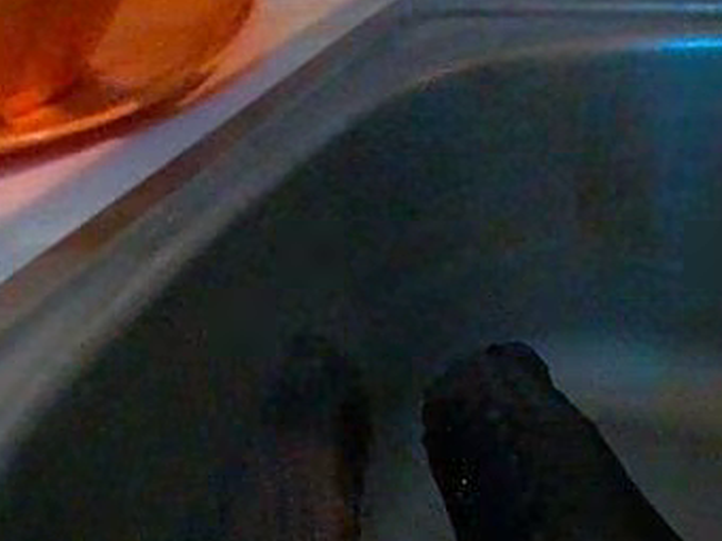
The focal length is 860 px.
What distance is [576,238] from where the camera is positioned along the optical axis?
337mm

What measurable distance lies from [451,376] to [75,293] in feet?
0.428

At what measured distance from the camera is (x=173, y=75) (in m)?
0.297

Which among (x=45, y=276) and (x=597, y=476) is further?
(x=45, y=276)

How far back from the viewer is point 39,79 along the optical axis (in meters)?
0.292

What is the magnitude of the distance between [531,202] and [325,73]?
0.301 feet

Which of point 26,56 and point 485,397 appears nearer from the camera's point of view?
point 485,397

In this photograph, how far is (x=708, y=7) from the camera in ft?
1.062

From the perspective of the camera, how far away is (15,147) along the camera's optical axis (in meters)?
0.263

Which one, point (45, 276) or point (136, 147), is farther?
point (136, 147)

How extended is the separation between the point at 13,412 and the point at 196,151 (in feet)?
0.394

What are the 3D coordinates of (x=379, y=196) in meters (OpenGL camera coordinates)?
(0.006, 0.025, -0.292)

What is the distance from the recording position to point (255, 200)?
0.243 metres

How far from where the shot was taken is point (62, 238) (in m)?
0.224

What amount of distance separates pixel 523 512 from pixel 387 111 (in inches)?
9.37

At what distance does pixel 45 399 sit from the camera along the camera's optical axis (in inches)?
6.79

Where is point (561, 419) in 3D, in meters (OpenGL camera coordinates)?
(0.019, -0.014, -0.080)
